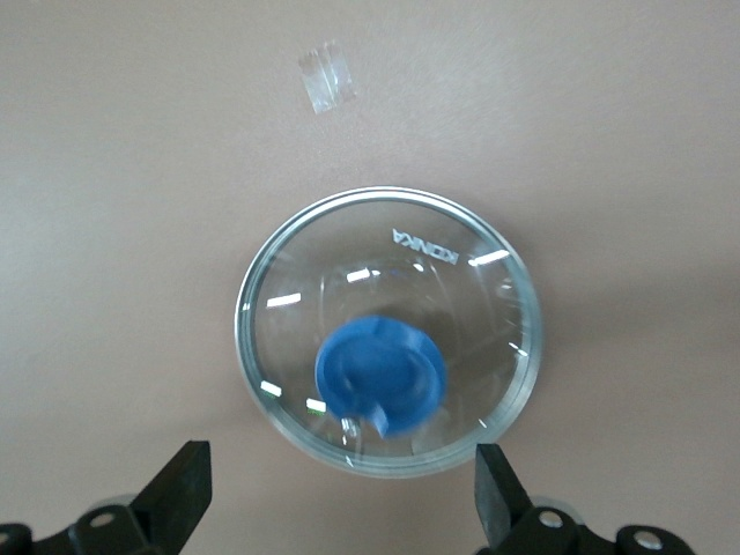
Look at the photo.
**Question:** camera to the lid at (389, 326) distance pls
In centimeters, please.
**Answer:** 24.4 cm

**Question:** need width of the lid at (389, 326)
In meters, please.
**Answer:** 0.174 m

